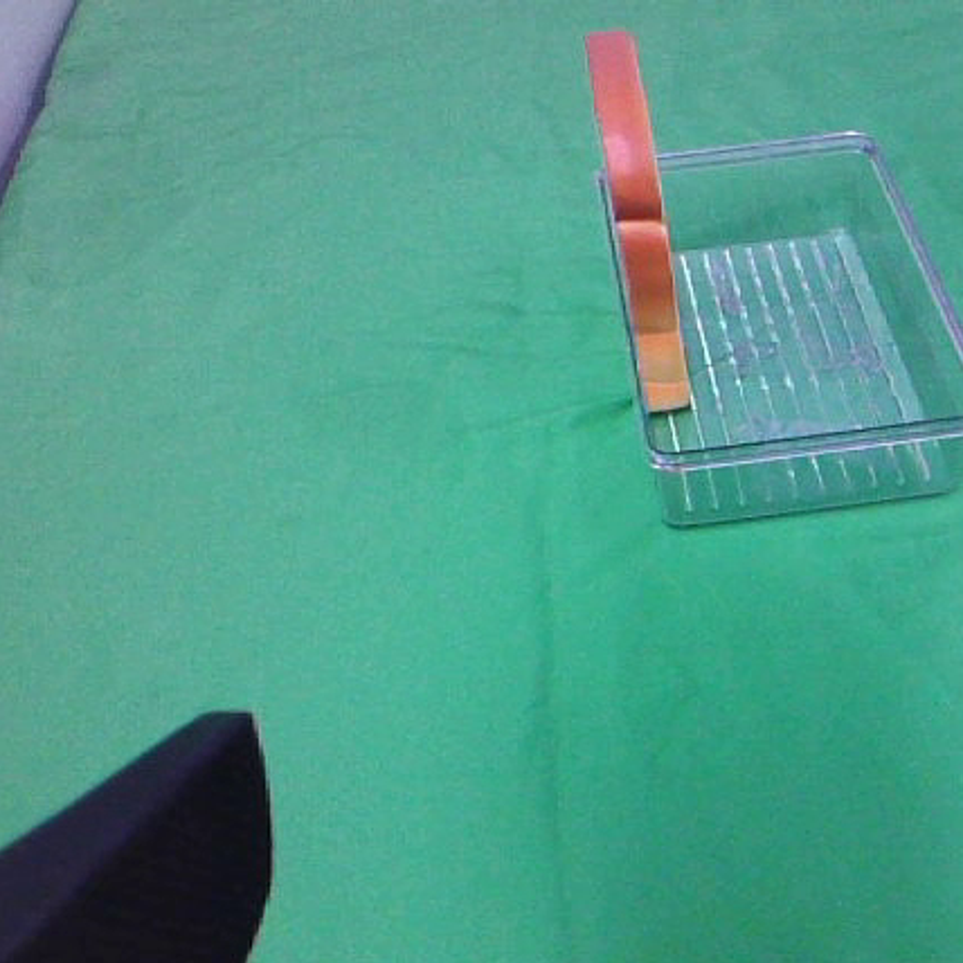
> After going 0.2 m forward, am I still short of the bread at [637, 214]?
yes
